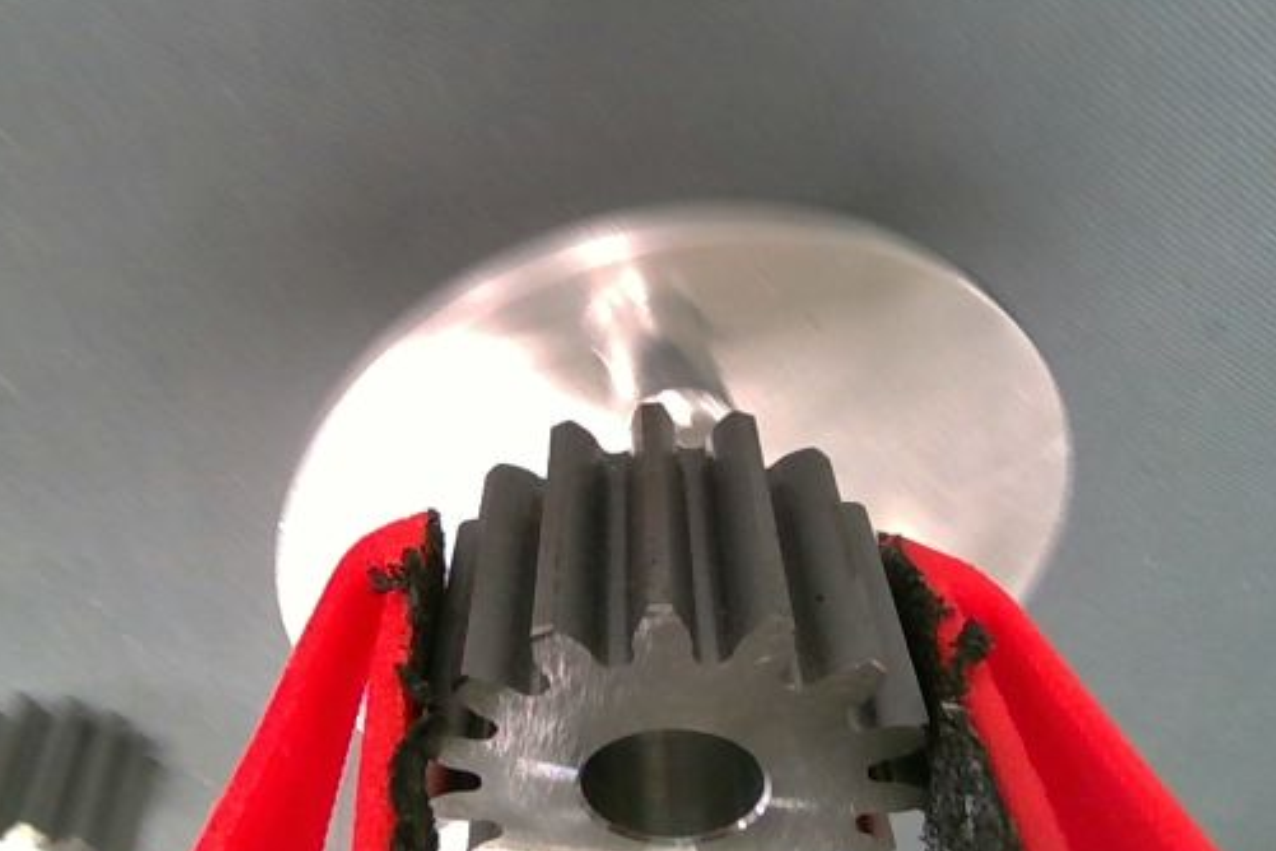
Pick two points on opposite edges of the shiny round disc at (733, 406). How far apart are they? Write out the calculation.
Real size ≈ 11.6 cm
Endpoints: (318, 430), (1055, 389)
Size in the image = √((1055 - 318)² + (430 - 389)²) = 738 px
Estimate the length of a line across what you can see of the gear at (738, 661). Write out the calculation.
Real size ≈ 3.8 cm
Endpoints: (439, 656), (910, 664)
Size in the image = √((910 - 439)² + (664 - 656)²) = 471 px
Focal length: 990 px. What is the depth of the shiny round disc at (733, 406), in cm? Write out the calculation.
Depth = focal length × real size / size in the image = 990 × 11.6 / 738 = 15.6 cm
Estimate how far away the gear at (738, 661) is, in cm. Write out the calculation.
Depth = focal length × real size / size in the image = 990 × 3.8 / 471 = 8.0 cm
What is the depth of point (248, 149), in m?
0.13
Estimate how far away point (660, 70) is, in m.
0.13
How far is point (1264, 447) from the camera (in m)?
0.18
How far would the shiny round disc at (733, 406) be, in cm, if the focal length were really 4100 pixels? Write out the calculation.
Depth = focal length × real size / size in the image = 4100 × 11.6 / 738 = 64.4 cm
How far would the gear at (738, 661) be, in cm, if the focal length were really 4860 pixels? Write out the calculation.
Depth = focal length × real size / size in the image = 4860 × 3.8 / 471 = 39.2 cm
